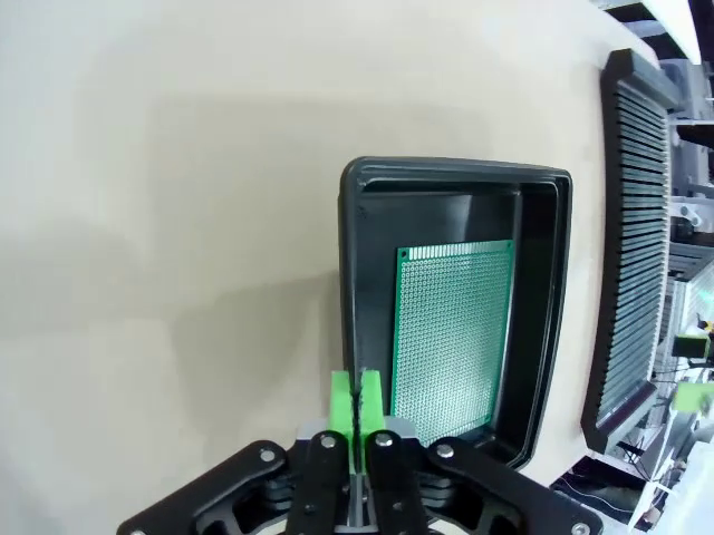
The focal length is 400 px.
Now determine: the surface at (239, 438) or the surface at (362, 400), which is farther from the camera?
The surface at (239, 438)
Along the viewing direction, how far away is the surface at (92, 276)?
16.6 cm
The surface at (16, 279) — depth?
14.5 cm
